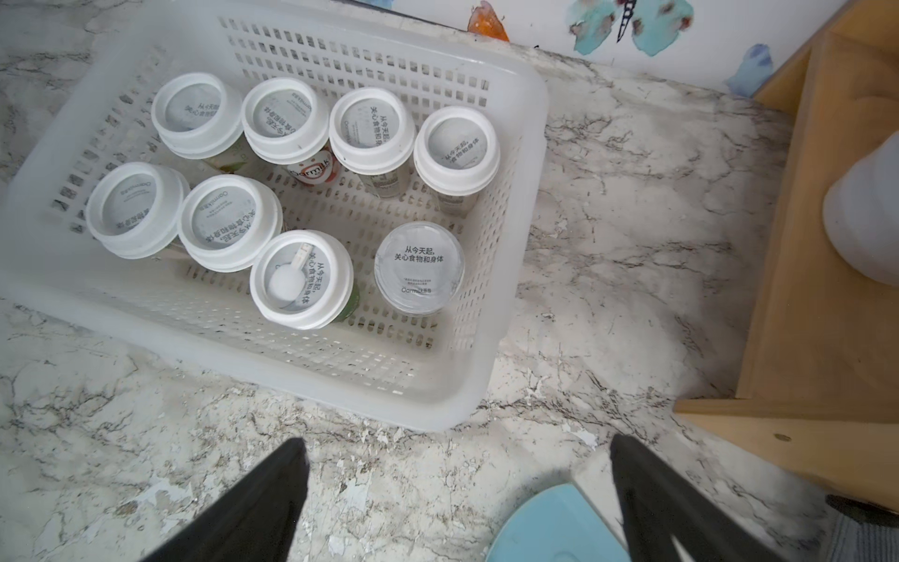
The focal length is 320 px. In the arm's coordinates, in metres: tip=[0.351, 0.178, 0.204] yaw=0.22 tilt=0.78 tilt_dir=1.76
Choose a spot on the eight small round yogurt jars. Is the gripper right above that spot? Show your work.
Eight small round yogurt jars: at (372, 130)
Spot straight below the gripper: (449, 425)
Gap right in the image: about -0.065 m
Gap up in the image: about 0.206 m
Image right, in the arm's axes = (cos(yaw), sin(yaw)) = (cos(0.22), sin(0.22)) = (0.976, 0.218)
Image up, in the arm's axes = (-sin(yaw), cos(yaw)) = (-0.218, 0.976)
Move = gap right * image right + gap up * image up = -0.065 * (0.976, 0.218) + 0.206 * (-0.218, 0.976) = (-0.108, 0.187) m
New position = tip + move = (0.351, 0.178) + (-0.108, 0.187) = (0.243, 0.365) m
Length of the move = sqrt((-0.108)^2 + 0.187^2) = 0.216 m
Lined up (within 0.02 m)? 0.216 >= 0.02, so no
